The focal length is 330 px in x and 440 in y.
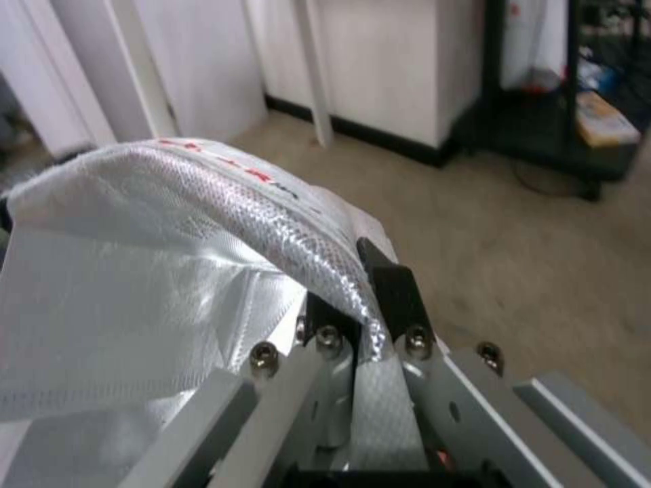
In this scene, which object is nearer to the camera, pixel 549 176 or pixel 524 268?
pixel 524 268

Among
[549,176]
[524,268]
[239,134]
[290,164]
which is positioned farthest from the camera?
[239,134]

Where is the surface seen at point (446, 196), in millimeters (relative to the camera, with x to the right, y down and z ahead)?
(324, -102, 892)

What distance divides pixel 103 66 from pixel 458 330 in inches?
49.23

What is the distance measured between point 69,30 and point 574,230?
145.5cm

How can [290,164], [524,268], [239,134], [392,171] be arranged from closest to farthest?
1. [524,268]
2. [392,171]
3. [290,164]
4. [239,134]

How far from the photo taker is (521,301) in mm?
646

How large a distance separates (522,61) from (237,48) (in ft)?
3.514

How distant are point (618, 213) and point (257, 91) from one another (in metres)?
1.330

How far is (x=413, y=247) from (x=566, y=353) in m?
0.342

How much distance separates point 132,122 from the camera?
4.004ft

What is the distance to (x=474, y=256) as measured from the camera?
2.441 feet

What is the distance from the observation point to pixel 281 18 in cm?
123.7

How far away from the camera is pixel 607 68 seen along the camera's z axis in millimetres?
936

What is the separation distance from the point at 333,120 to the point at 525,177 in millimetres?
669

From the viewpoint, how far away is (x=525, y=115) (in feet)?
3.003

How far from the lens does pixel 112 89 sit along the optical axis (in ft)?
3.728

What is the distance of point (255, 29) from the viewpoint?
1.392 m

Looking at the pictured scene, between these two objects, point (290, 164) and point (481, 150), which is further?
point (290, 164)

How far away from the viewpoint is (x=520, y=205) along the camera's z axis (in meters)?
0.808

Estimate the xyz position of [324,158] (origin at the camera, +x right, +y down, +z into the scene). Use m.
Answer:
(-0.010, -0.232, 1.167)

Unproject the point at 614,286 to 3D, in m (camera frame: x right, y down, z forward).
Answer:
(0.550, 0.058, 0.625)

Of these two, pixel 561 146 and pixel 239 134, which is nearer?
pixel 561 146
